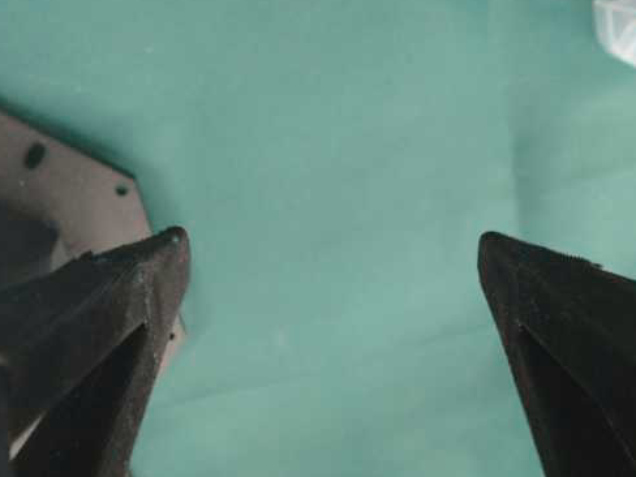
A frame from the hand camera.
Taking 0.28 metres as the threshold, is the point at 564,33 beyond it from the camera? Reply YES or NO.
YES.
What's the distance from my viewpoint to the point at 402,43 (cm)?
About 38.7 centimetres.
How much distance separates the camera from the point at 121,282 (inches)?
Close to 5.1 inches.
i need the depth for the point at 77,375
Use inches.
It's about 4.5 inches away.
